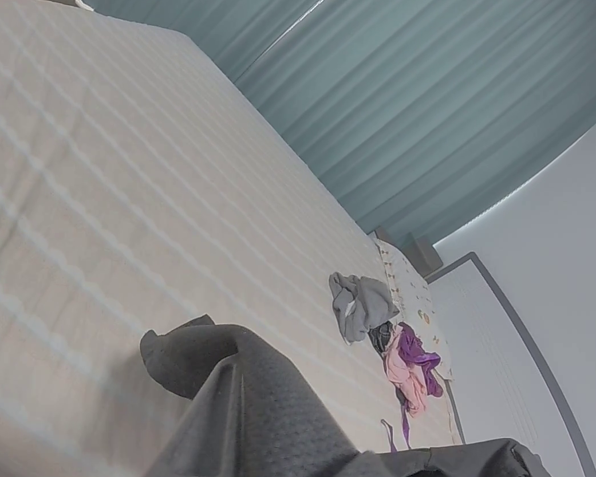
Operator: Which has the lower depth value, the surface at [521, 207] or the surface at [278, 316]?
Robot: The surface at [278, 316]
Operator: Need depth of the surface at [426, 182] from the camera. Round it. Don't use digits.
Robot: One hundred eighty-five centimetres
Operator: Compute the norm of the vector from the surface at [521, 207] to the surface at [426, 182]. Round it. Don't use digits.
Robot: Sixty-six centimetres
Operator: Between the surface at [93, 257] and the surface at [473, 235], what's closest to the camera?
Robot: The surface at [93, 257]
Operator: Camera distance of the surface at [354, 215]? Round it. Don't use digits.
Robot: Two hundred centimetres
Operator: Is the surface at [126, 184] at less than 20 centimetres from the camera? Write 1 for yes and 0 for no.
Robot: 0
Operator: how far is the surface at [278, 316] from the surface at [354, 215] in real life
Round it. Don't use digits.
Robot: One hundred fifty-three centimetres
